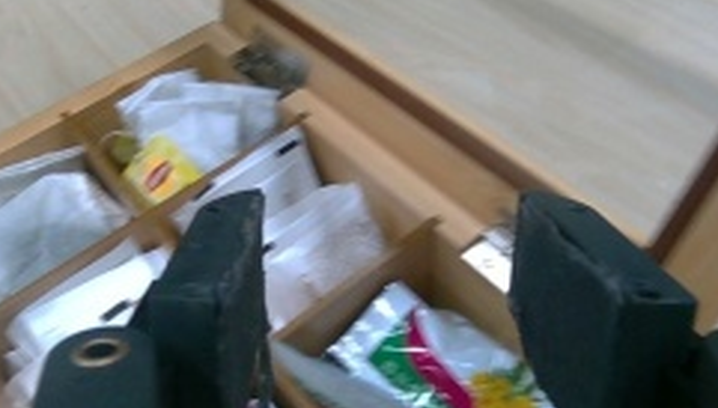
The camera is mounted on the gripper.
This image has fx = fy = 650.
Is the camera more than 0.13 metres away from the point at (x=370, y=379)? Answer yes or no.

Yes

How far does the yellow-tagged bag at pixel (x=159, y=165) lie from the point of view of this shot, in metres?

The yellow-tagged bag at pixel (x=159, y=165) sits about 0.250 metres away.

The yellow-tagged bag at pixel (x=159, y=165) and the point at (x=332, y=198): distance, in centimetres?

Approximately 7.2 centimetres.

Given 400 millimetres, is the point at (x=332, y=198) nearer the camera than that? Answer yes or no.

Yes

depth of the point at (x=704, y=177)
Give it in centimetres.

15.7 centimetres, roughly.

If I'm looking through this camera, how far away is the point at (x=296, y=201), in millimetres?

Roughly 246 millimetres from the viewpoint.

